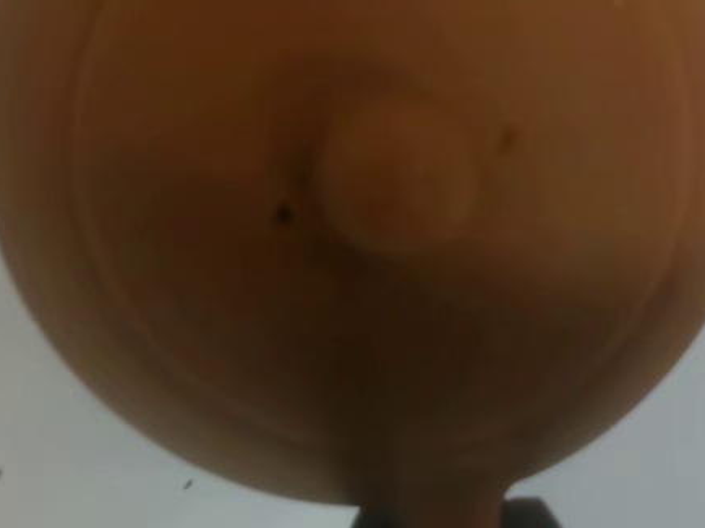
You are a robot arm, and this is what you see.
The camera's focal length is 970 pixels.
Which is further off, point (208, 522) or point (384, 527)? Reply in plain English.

Measured from the camera, the farther of point (208, 522) and point (384, 527) is point (208, 522).

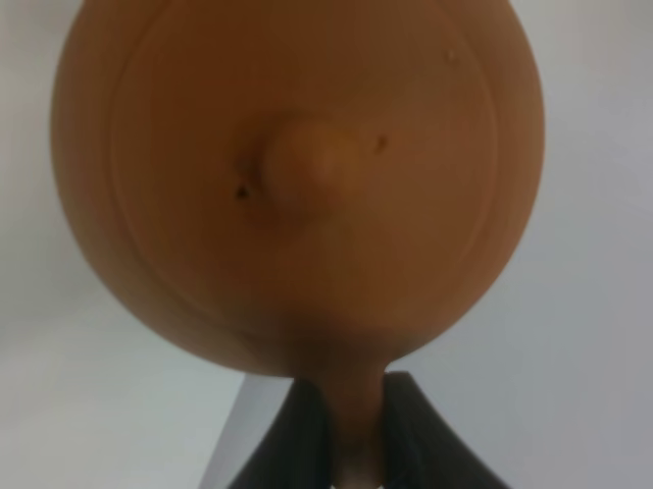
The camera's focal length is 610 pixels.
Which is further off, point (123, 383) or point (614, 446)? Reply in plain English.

Measured from the camera, the farther of point (123, 383) and point (614, 446) is point (614, 446).

